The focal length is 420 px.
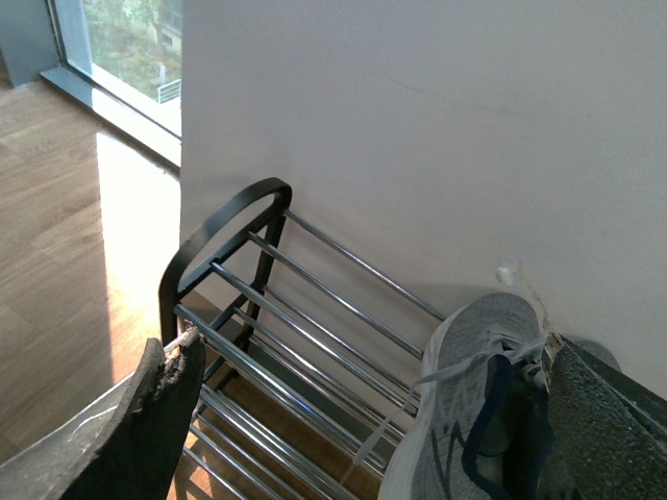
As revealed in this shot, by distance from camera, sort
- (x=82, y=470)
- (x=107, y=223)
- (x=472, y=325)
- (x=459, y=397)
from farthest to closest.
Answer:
1. (x=107, y=223)
2. (x=472, y=325)
3. (x=459, y=397)
4. (x=82, y=470)

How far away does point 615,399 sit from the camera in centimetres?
7.6

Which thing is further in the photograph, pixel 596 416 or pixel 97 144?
pixel 97 144

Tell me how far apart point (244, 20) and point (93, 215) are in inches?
33.43

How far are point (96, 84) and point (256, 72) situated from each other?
116.0cm

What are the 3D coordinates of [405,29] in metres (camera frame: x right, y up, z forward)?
(0.061, 0.190, 0.346)

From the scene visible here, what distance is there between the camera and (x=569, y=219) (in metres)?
0.375

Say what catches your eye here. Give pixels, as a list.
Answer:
- rack [224,240]

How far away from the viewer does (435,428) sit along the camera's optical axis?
1.009 feet

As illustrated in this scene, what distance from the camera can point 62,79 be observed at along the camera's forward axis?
1.302 m

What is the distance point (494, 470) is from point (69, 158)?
4.233ft

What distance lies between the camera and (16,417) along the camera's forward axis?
731mm

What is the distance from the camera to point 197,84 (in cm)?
49.5

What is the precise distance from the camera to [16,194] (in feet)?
3.373

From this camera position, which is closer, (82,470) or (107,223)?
(82,470)

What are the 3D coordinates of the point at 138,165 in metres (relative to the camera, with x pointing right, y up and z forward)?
(-0.575, 0.268, 1.222)

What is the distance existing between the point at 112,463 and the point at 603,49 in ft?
1.211

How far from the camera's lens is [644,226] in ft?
1.144
